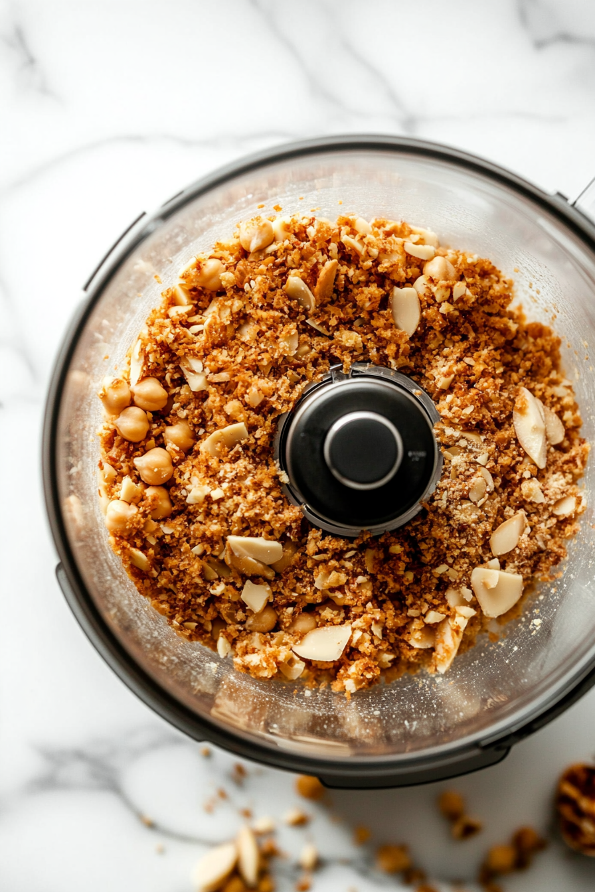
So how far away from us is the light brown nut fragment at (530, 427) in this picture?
The light brown nut fragment at (530, 427) appears at a camera distance of 10.9 in.
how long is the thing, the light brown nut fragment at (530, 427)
Taking its longest dimension, the light brown nut fragment at (530, 427) measures about 0.9 in.
